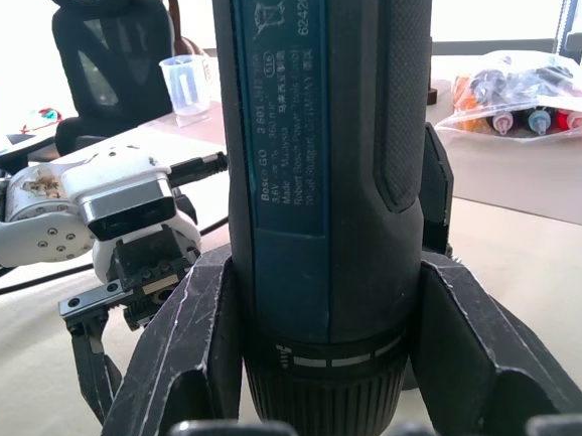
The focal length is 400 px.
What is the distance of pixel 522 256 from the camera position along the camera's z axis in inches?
11.54

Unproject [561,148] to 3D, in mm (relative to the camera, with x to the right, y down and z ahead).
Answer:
(311, -80, 449)

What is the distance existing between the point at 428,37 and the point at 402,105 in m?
0.01

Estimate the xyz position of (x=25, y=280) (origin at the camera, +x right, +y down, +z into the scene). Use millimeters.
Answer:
(-232, 55, 346)

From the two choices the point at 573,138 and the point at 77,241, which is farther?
the point at 573,138

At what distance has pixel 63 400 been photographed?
233mm

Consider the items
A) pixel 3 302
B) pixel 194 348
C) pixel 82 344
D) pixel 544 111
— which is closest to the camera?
pixel 194 348

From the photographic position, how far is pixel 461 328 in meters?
0.06

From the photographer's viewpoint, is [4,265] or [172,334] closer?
[172,334]

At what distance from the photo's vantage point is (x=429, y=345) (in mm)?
77

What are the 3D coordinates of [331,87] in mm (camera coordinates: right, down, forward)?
(6, -19, 58)

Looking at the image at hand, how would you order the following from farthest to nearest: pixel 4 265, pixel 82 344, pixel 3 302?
pixel 3 302
pixel 4 265
pixel 82 344

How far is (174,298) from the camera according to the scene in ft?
0.23

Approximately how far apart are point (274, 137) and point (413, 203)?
2.7 centimetres

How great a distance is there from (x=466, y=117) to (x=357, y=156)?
491mm

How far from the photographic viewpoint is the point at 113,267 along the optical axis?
0.21m

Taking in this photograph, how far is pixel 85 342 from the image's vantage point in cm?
18.3

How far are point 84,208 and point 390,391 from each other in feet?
0.54

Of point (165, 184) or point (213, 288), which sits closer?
point (213, 288)

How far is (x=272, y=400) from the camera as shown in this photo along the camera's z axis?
3.31 inches

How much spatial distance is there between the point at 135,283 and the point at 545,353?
19.5 cm

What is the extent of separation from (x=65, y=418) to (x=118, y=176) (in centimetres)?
14.1

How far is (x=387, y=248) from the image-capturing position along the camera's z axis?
2.63 inches
